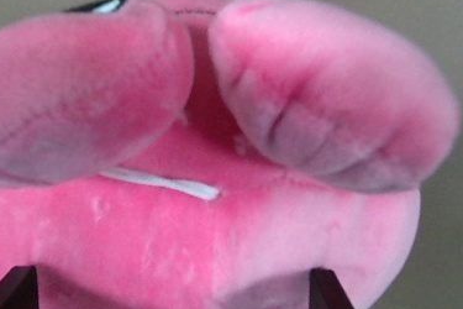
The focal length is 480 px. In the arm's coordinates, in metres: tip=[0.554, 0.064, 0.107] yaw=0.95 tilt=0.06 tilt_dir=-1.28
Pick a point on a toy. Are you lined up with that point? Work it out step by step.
Toy: at (173, 152)
Spot straight below the gripper: (179, 282)
Gap right in the picture ≈ 0.003 m
Gap up in the picture ≈ 0.055 m
Picture right, in the arm's axes = (cos(yaw), sin(yaw)) = (cos(0.95), sin(0.95)) = (0.582, 0.813)
Picture up, in the arm's axes = (-sin(yaw), cos(yaw)) = (-0.813, 0.582)
Move = gap right · picture right + gap up · picture up = 0.003 · (0.582, 0.813) + 0.055 · (-0.813, 0.582) = (-0.043, 0.034) m
Goal = tip + move = (0.554, 0.064) + (-0.043, 0.034) = (0.511, 0.098) m
Distance to move = √((-0.043)² + 0.034²) = 0.055 m
Lined up (within 0.02 m)? 0.055 ≥ 0.02, so no
